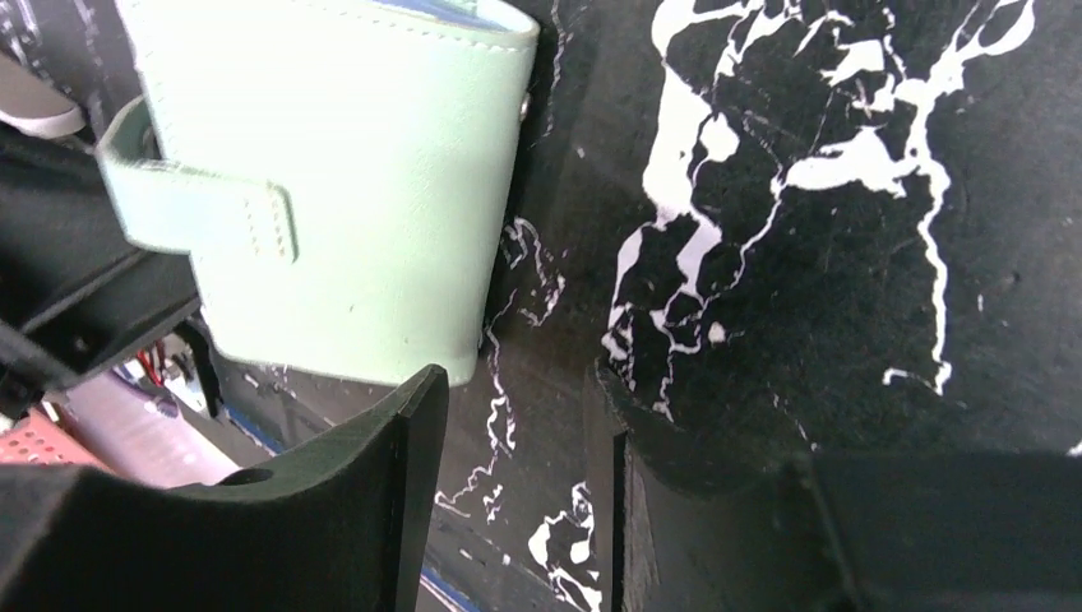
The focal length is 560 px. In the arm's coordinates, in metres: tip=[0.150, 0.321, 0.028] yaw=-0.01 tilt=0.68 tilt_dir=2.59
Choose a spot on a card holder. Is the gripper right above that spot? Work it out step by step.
Card holder: at (328, 109)
Going straight down, the gripper lands at: (542, 351)
Offset right in the image ≈ -0.029 m
Offset up in the image ≈ 0.070 m
Image right, in the arm's axes = (cos(yaw), sin(yaw)) = (cos(-0.01), sin(-0.01)) = (1.000, -0.010)
Image up, in the arm's axes = (-sin(yaw), cos(yaw)) = (0.010, 1.000)
Move = offset right × image right + offset up × image up = -0.029 × (1.000, -0.010) + 0.070 × (0.010, 1.000) = (-0.028, 0.070) m
Target = tip + move = (0.150, 0.321) + (-0.028, 0.070) = (0.122, 0.391) m
Length of the move = √((-0.028)² + 0.070²) = 0.075 m
Lined up (within 0.02 m)? 0.075 ≥ 0.02, so no
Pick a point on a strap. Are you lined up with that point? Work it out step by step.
Strap: at (189, 209)
Going straight down, the gripper lands at: (542, 351)
Offset right in the image ≈ -0.060 m
Offset up in the image ≈ 0.046 m
Image right, in the arm's axes = (cos(yaw), sin(yaw)) = (cos(-0.01), sin(-0.01)) = (1.000, -0.010)
Image up, in the arm's axes = (-sin(yaw), cos(yaw)) = (0.010, 1.000)
Move = offset right × image right + offset up × image up = -0.060 × (1.000, -0.010) + 0.046 × (0.010, 1.000) = (-0.060, 0.047) m
Target = tip + move = (0.150, 0.321) + (-0.060, 0.047) = (0.090, 0.368) m
Length of the move = √((-0.060)² + 0.047²) = 0.076 m
Lined up (within 0.02 m)? 0.076 ≥ 0.02, so no
